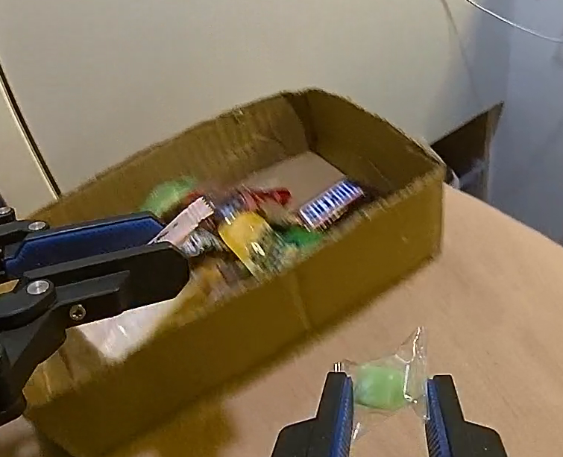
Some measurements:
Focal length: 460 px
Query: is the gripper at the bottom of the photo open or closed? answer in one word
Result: open
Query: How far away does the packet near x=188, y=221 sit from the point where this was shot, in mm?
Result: ~260 millimeters
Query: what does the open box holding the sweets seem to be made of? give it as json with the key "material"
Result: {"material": "cardboard"}
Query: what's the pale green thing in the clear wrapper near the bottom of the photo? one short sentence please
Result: it looks like a wrapped green candy.
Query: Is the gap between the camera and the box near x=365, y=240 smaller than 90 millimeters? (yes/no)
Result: no
